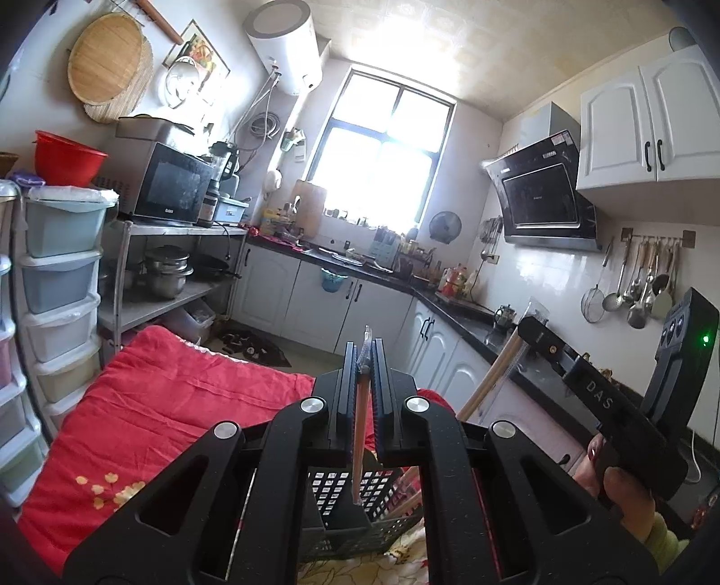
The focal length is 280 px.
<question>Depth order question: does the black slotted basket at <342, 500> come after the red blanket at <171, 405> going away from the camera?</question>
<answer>No.</answer>
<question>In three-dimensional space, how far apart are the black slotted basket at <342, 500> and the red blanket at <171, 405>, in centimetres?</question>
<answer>Roughly 32 cm in a straight line.</answer>
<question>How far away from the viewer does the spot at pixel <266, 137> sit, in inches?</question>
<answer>Roughly 72 in.</answer>
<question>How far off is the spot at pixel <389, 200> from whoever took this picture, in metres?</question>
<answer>Roughly 2.44 m.</answer>
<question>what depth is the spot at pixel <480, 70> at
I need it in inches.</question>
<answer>Around 64 in.</answer>
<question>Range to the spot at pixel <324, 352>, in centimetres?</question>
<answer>Looks like 199 cm.</answer>
